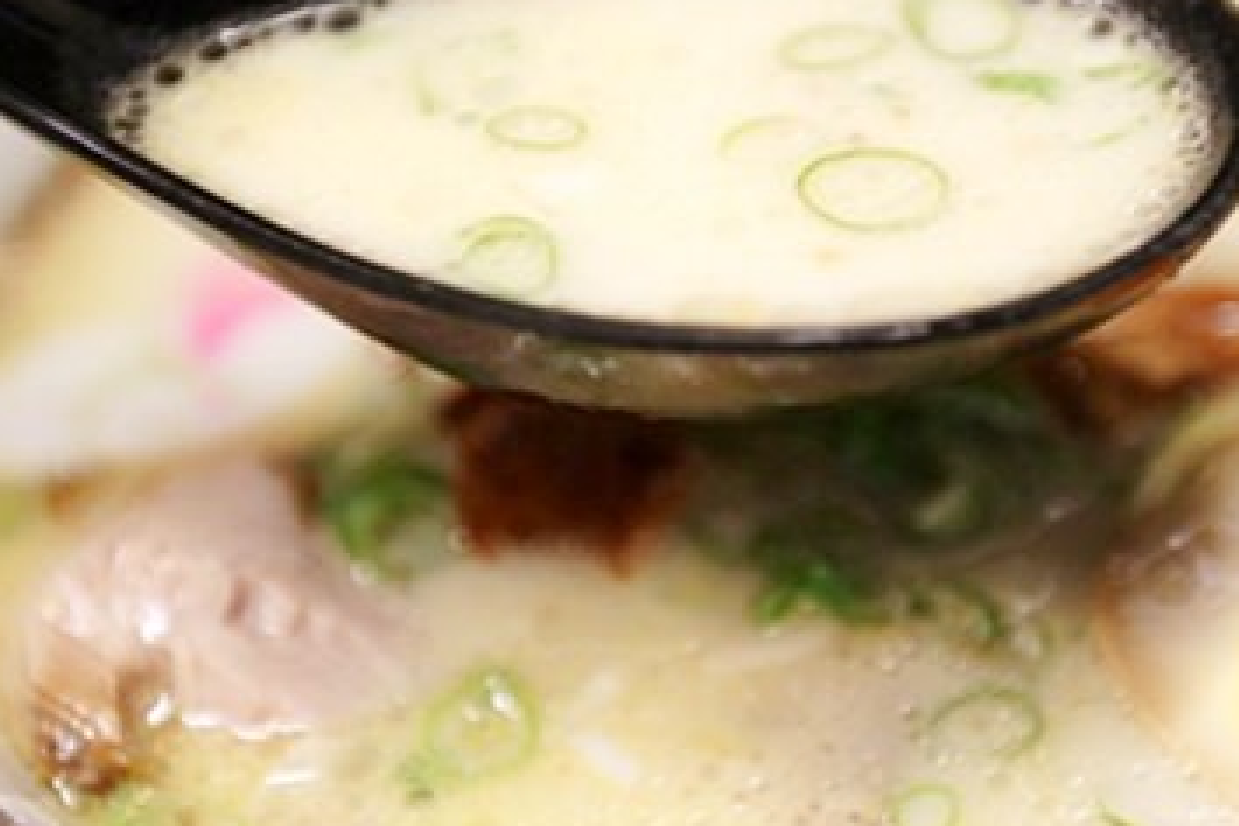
Prompt: How far is the pork slice seen at (204, 624) from me, looking through this camera? Reply in plain English.
Response: That's 27.1 centimeters.

Prompt: Is the soup in spoon seen at (705, 138) more than 20 centimeters from where the picture was taken?
Response: yes

Prompt: What's the camera depth reading for the point at (131, 29)? Reply in plain English.
Response: It's about 28.3 centimeters away.

Prompt: Is the point at (1195, 330) out past 70 centimeters from the camera?
Response: no

Prompt: Now find how far the pork slice seen at (204, 624) is from the soup in spoon seen at (705, 138). Reply in plain English.
Response: Roughly 4.6 centimeters in a straight line.

Prompt: If I'm looking through this camera, how far away is the point at (435, 36)? Reply in plain English.
Response: Close to 28.9 centimeters.

Prompt: What depth would a depth sensor at the camera report for the point at (575, 824)? Reply in plain English.
Response: Around 26.3 centimeters.

Prompt: how far the point at (1195, 330) from the point at (131, 29)
Reply in plain English.
Response: roughly 7.8 centimeters

